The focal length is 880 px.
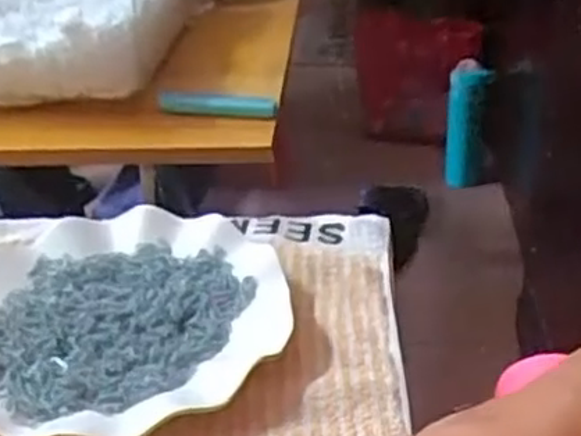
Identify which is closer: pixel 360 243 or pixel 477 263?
pixel 360 243

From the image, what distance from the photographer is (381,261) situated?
0.519 metres

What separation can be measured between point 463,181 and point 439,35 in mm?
281

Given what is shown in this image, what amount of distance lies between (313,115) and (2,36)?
3.344ft

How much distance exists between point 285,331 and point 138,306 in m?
0.088

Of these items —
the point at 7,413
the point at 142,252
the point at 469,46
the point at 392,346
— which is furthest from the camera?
the point at 469,46

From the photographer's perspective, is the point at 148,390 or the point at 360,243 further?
the point at 360,243

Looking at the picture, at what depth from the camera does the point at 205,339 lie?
458mm

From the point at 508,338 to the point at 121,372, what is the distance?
993mm

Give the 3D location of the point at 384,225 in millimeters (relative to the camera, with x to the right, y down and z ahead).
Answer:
(60, 5, 554)

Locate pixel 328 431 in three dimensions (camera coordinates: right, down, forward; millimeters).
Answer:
(18, 101, 411)

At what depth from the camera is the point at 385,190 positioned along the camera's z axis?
1.476 m

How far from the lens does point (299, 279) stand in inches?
19.83

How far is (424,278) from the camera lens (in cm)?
138.2

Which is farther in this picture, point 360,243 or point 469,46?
point 469,46

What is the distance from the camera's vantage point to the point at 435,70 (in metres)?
1.623

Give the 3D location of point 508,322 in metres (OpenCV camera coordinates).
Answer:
(0.338, 0.163, 1.343)

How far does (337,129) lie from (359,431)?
51.64 inches

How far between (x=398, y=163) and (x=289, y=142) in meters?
0.220

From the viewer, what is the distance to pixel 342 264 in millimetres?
518

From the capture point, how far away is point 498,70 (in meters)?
1.373

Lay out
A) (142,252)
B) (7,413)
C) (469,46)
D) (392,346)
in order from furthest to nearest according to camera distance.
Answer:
(469,46) → (142,252) → (392,346) → (7,413)

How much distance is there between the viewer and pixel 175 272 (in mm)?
498
